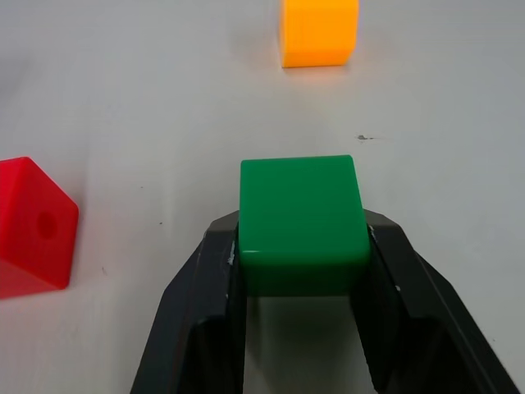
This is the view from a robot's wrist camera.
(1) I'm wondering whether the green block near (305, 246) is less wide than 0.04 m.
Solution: yes
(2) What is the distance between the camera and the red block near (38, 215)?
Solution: 0.090 m
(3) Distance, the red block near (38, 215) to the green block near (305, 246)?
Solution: 0.075 m
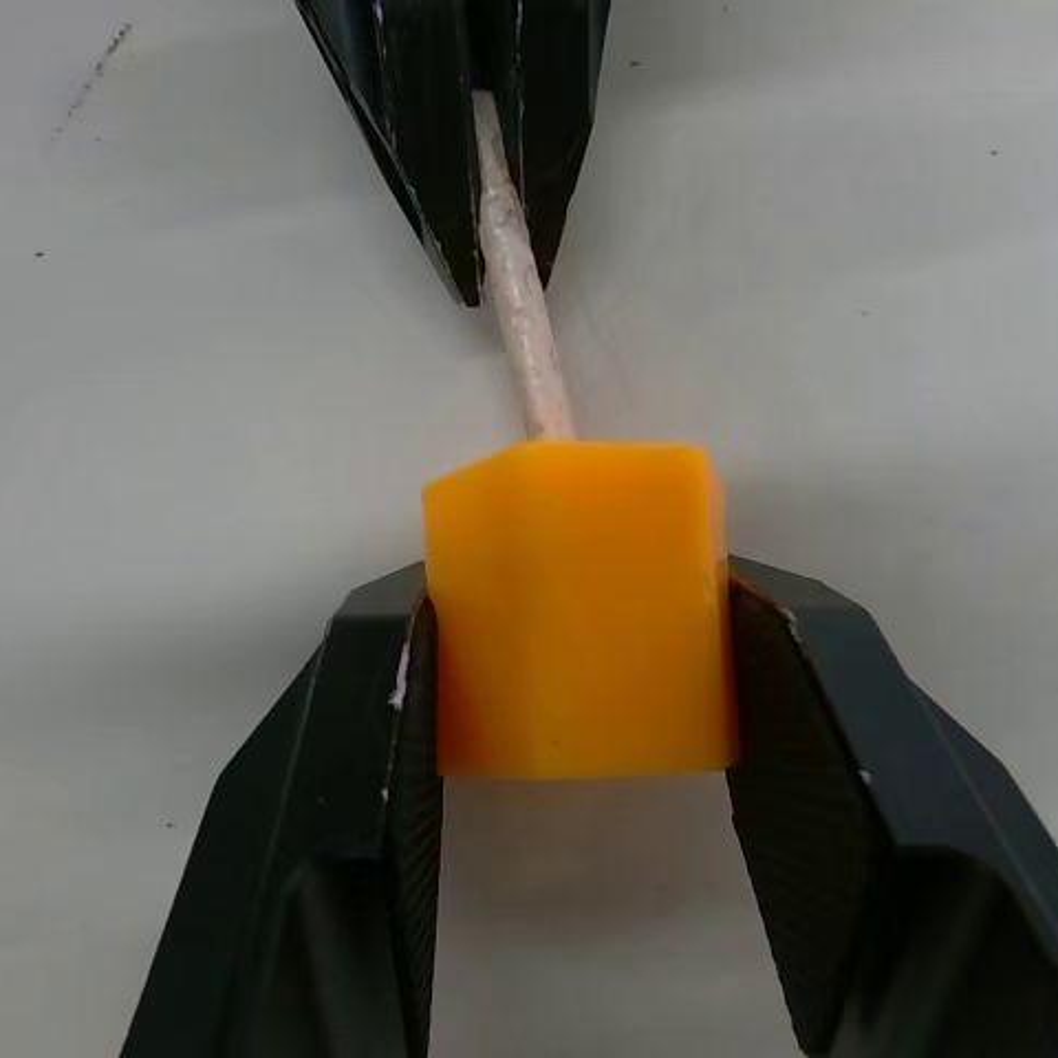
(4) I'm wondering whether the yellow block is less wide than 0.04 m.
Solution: yes
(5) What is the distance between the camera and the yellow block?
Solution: 0.077 m
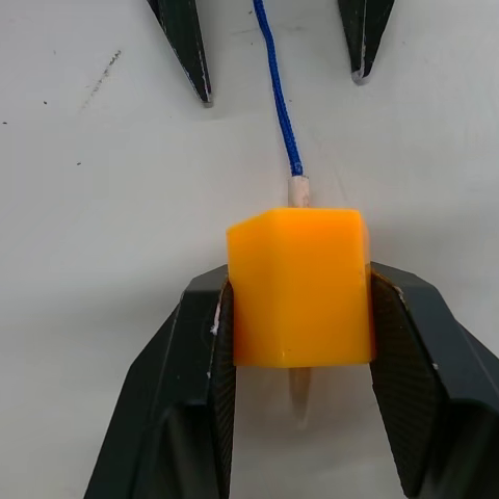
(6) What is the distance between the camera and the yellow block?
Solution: 0.077 m
